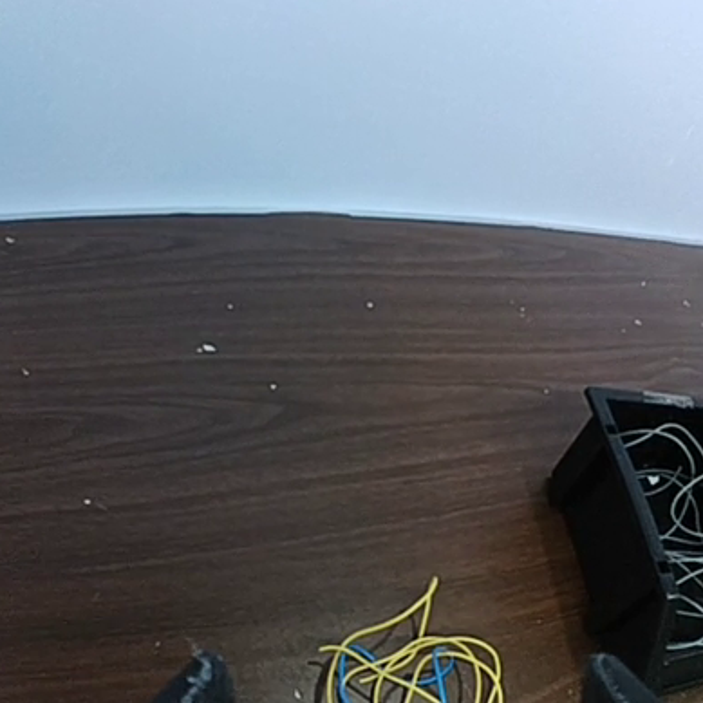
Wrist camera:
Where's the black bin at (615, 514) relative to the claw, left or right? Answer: right
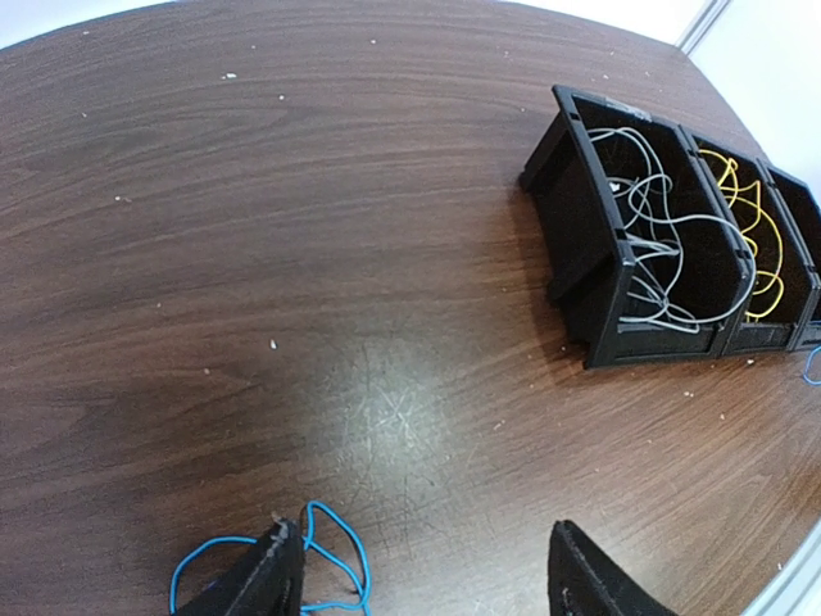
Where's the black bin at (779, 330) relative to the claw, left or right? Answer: right
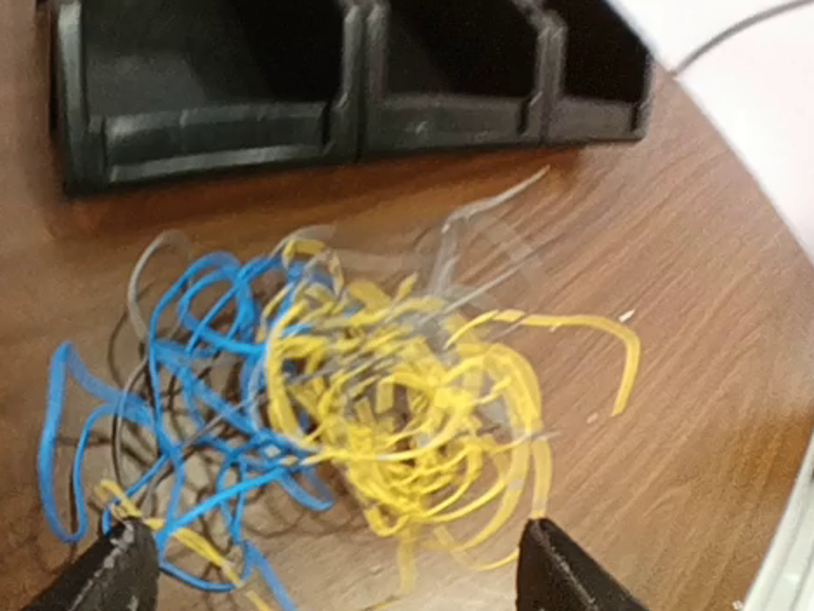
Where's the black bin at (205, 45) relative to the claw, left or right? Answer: left
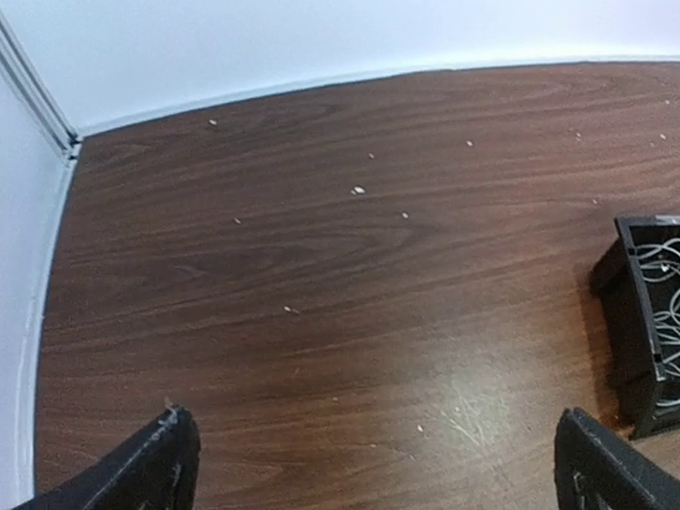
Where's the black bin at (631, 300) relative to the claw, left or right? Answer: right
